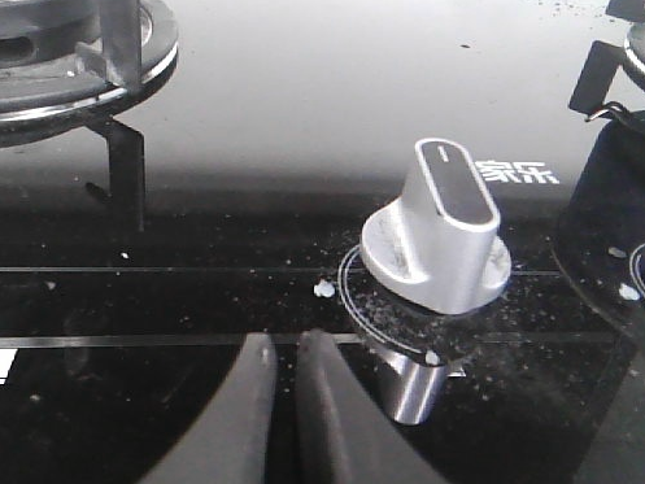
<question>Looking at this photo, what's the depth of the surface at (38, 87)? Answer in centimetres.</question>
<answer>~24.5 centimeters.</answer>
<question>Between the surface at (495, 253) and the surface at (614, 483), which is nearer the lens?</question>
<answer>The surface at (614, 483).</answer>
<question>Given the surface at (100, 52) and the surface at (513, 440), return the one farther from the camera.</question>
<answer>The surface at (100, 52).</answer>
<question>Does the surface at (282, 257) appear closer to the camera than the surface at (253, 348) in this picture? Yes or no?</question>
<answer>No.</answer>
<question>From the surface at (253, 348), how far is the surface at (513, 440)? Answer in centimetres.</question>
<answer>~8.5 centimeters.</answer>
